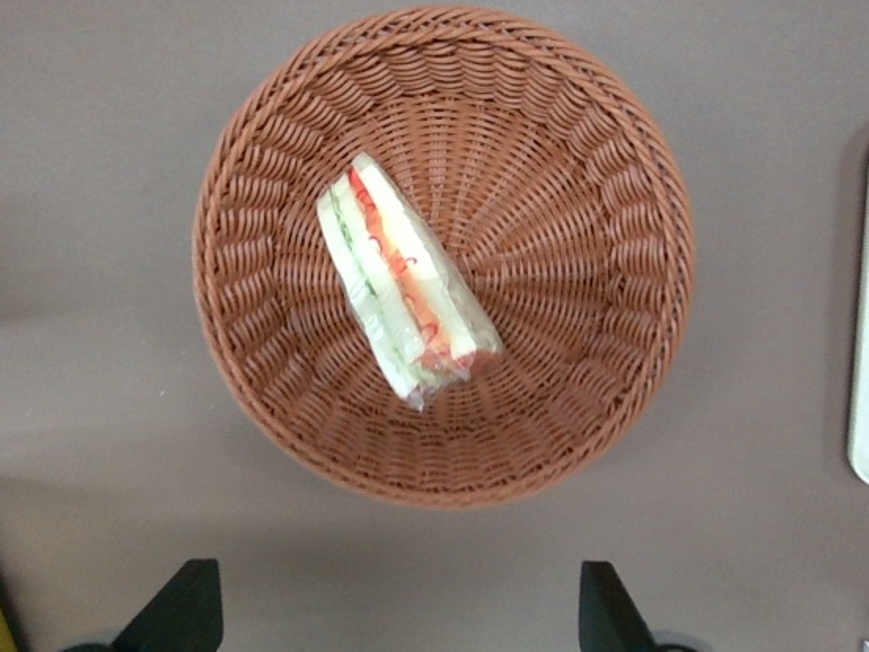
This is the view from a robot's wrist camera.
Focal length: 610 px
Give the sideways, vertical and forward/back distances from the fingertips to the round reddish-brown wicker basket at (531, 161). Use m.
right: 0.063 / up: 0.145 / forward: 0.233

